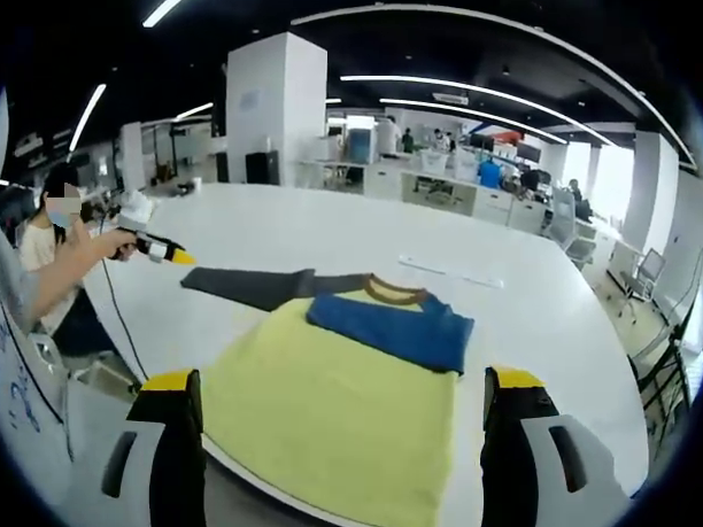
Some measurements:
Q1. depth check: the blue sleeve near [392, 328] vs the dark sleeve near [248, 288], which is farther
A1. dark sleeve

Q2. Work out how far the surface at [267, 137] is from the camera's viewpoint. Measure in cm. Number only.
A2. 253.8

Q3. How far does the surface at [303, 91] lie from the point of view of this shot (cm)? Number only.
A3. 254.3

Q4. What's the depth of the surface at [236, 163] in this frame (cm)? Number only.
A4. 293.1

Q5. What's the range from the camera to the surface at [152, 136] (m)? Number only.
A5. 3.999

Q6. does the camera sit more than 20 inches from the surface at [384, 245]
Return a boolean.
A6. true

